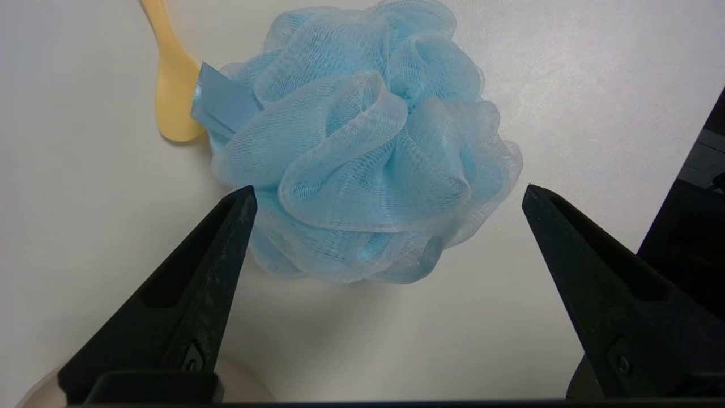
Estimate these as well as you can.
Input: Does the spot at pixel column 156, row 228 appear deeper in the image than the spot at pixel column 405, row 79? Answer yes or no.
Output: yes
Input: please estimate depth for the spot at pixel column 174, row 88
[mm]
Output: 241mm
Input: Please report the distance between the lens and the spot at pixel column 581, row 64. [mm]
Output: 240mm
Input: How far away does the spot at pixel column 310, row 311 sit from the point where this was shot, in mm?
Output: 261mm
